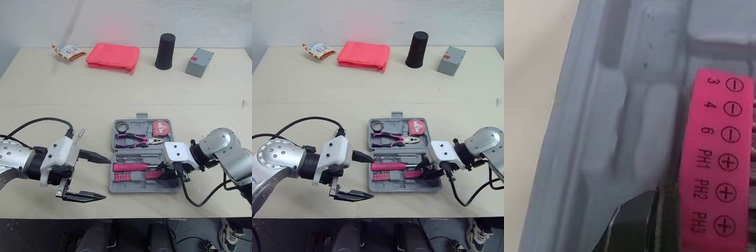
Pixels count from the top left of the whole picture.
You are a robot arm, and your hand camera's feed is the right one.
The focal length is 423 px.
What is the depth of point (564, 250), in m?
0.102
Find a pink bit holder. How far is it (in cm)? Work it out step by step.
Position in the image: (714, 152)
Edge pixels: (680, 162), (750, 165)
Size in the image = √((750 - 680)² + (165 - 162)²) = 70 px
True size ≈ 1.7 cm
Depth = focal length · true size / size in the image = 423 · 1.7 / 70 = 10.3 cm
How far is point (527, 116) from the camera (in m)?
0.138
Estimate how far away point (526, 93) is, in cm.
14.1
